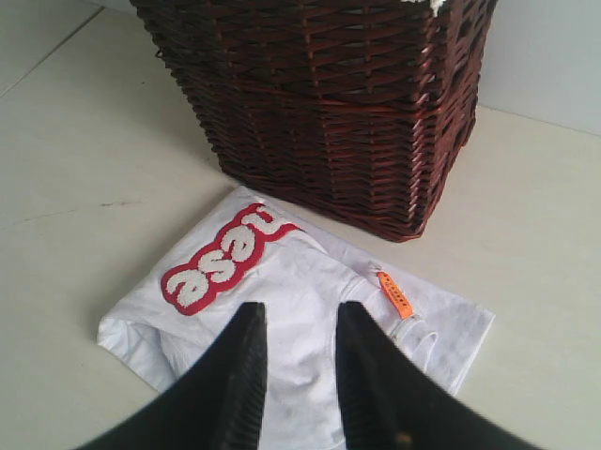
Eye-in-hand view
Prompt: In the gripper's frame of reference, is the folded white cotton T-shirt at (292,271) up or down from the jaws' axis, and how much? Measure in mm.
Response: Down: 170 millimeters.

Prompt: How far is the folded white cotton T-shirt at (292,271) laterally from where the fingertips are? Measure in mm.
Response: Left: 3 millimeters.

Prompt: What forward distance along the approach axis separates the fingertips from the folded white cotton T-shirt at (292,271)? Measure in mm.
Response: 352 millimeters.

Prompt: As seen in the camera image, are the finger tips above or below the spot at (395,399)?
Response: Above.

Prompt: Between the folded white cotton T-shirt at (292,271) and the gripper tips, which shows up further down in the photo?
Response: The gripper tips.

